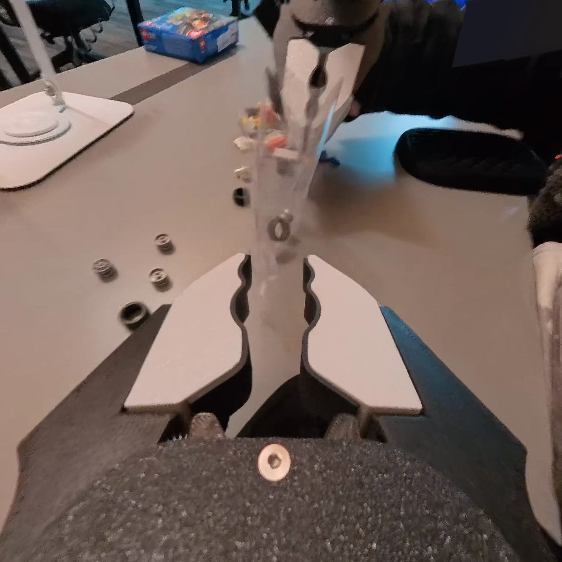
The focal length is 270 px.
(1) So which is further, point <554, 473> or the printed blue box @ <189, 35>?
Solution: the printed blue box @ <189, 35>
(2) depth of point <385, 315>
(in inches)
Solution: around 3.6 inches
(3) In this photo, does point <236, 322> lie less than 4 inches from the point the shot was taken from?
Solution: yes
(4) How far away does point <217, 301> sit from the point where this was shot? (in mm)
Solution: around 94 millimetres
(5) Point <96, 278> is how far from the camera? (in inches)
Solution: around 8.9 inches
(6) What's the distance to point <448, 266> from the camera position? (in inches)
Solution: around 10.1 inches
